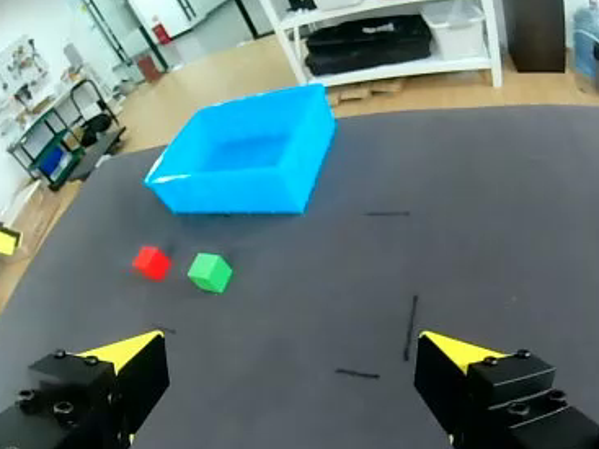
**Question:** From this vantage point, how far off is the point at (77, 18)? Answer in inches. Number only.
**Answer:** 136.8

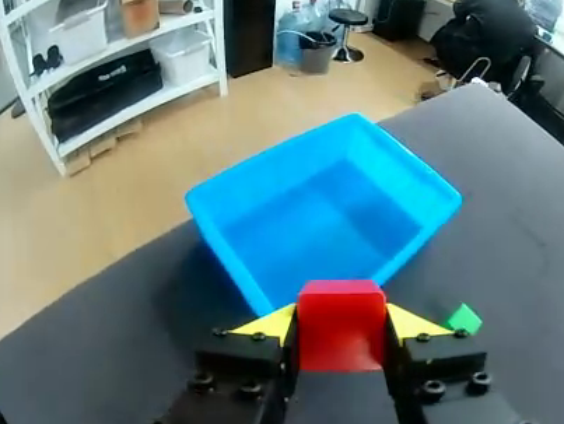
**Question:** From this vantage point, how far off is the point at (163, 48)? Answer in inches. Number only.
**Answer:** 55.1

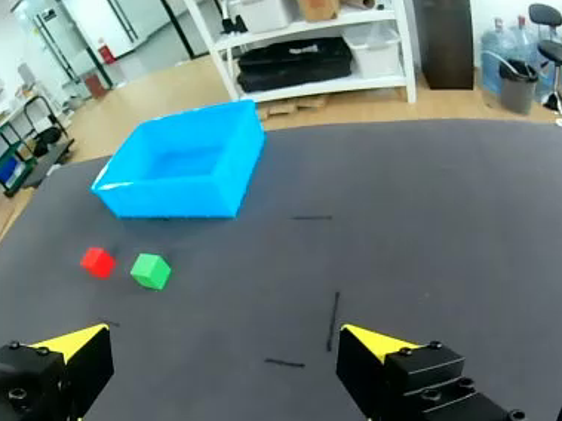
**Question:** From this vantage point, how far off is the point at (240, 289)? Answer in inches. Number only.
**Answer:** 12.4

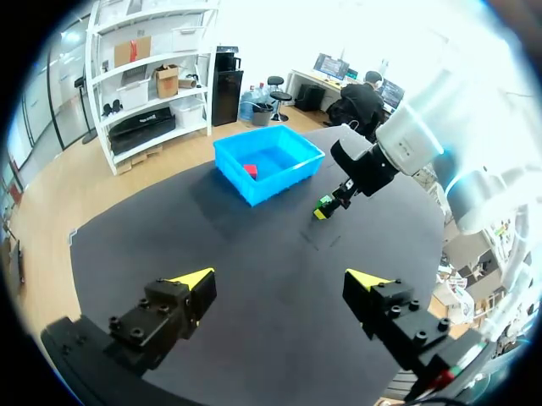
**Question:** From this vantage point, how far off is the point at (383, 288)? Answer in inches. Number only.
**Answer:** 2.7

